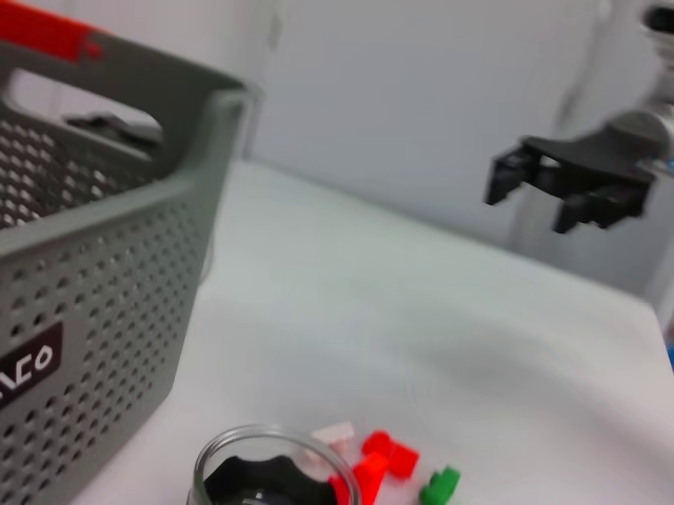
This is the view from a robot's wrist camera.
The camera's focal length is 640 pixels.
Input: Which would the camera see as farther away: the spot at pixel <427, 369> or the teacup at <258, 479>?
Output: The spot at pixel <427, 369>
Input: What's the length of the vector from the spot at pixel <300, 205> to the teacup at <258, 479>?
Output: 52.2 centimetres
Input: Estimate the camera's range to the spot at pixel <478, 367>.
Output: 53.3 centimetres
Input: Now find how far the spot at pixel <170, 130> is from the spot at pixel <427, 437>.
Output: 25.4 centimetres
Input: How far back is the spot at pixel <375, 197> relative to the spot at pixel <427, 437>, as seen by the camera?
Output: 48.7 centimetres
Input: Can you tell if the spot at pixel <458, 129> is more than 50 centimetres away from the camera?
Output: Yes
